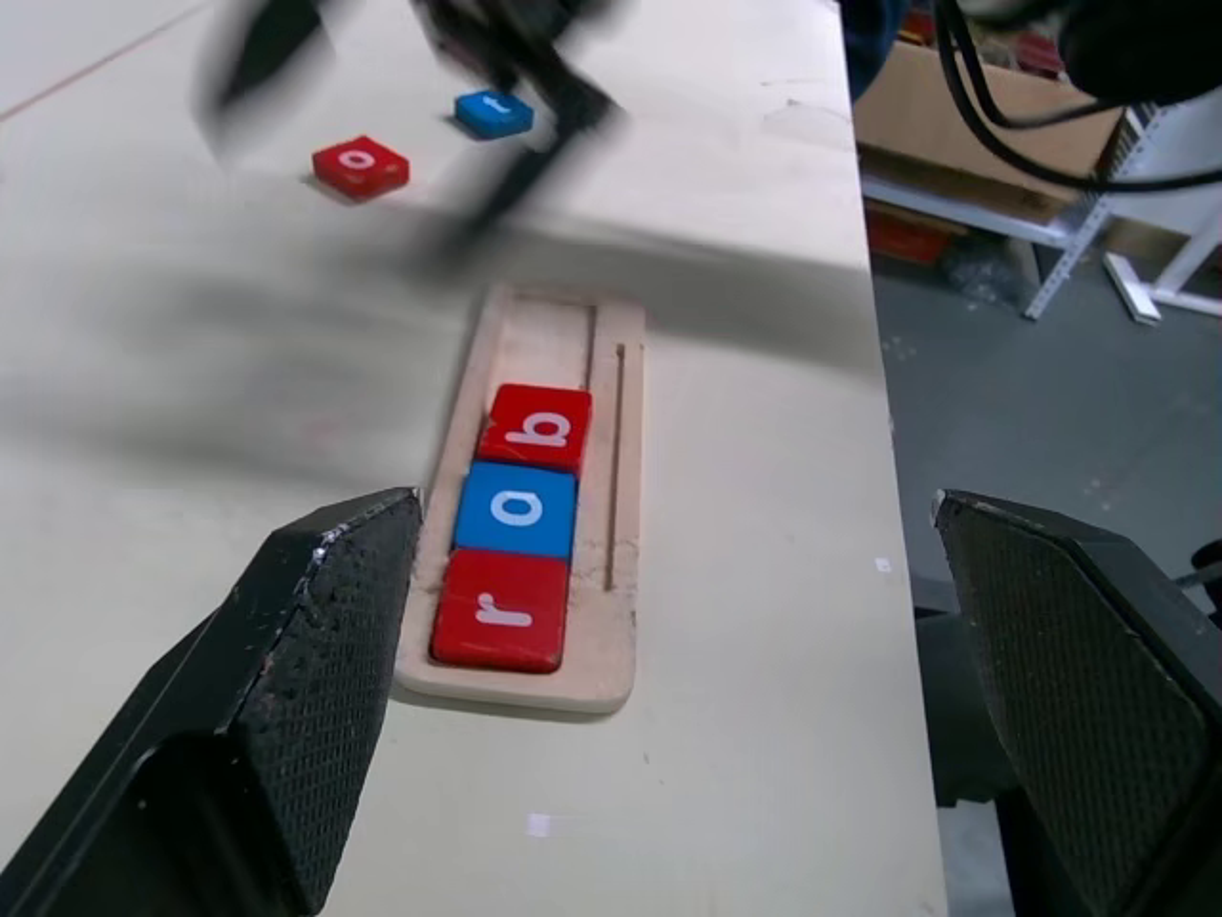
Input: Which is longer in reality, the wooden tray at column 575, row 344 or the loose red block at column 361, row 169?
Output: wooden tray
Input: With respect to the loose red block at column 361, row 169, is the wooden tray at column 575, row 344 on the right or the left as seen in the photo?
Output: right
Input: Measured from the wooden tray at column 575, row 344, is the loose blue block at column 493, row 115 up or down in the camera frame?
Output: up
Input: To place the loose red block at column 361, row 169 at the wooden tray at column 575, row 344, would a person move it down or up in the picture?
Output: down
